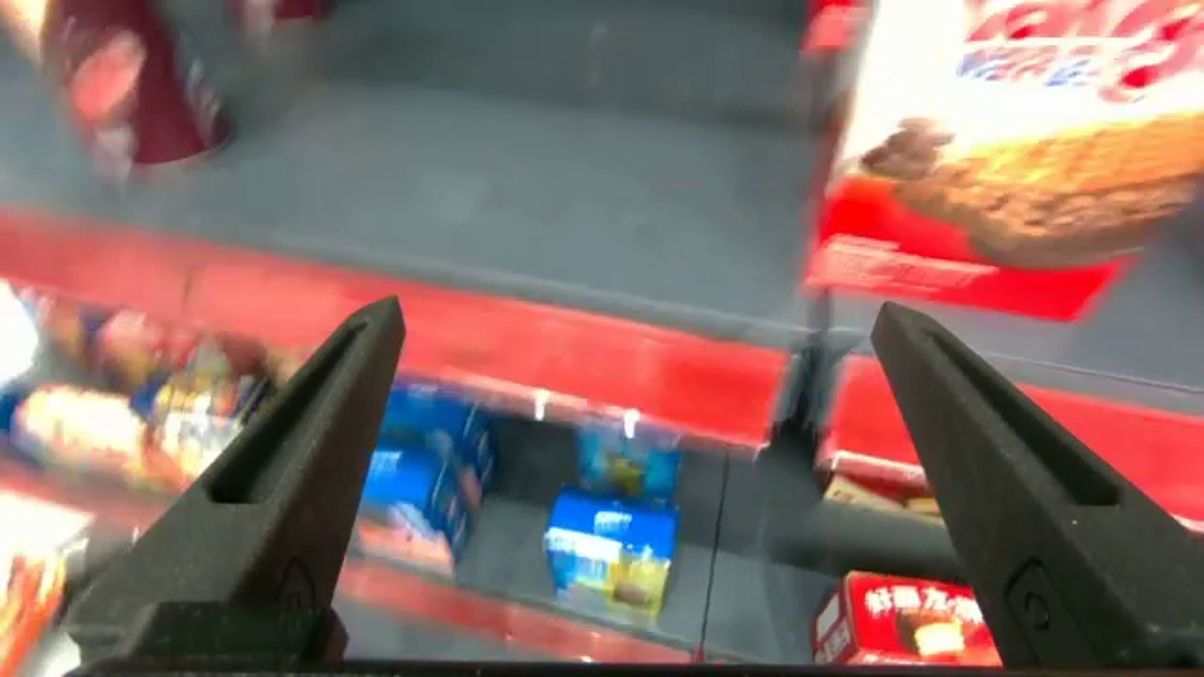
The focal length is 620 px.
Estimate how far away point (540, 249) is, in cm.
26.3
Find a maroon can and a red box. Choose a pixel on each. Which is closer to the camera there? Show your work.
Maroon can: pixel (143, 106), depth ≈ 28.7 cm
Red box: pixel (1018, 158), depth ≈ 18.6 cm
Depths: 18.6 < 28.7
Answer: red box
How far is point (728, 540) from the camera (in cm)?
58.8
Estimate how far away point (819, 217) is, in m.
0.241
